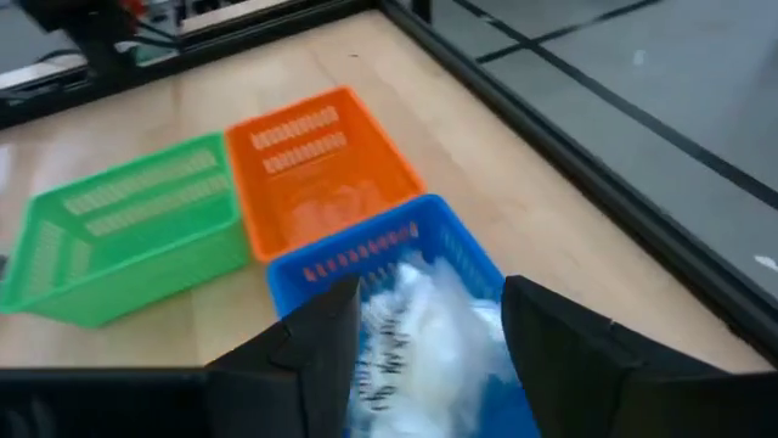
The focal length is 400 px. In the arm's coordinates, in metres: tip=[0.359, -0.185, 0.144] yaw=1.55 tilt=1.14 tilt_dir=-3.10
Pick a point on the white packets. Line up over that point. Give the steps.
White packets: at (424, 347)
Where the gripper would land: (443, 407)
Gap right in the picture: about -0.006 m
Gap up in the picture: about 0.025 m
Picture right, in the arm's axes = (cos(yaw), sin(yaw)) = (cos(1.55), sin(1.55)) = (0.021, 1.000)
Picture up, in the arm's axes = (-sin(yaw), cos(yaw)) = (-1.000, 0.021)
Move = gap right * picture right + gap up * picture up = -0.006 * (0.021, 1.000) + 0.025 * (-1.000, 0.021) = (-0.025, -0.005) m
Goal = tip + move = (0.359, -0.185) + (-0.025, -0.005) = (0.334, -0.190) m
Distance to move = sqrt((-0.025)^2 + (-0.005)^2) = 0.025 m
Lined up to begin with (within 0.02 m)? 0.025 >= 0.02, so no
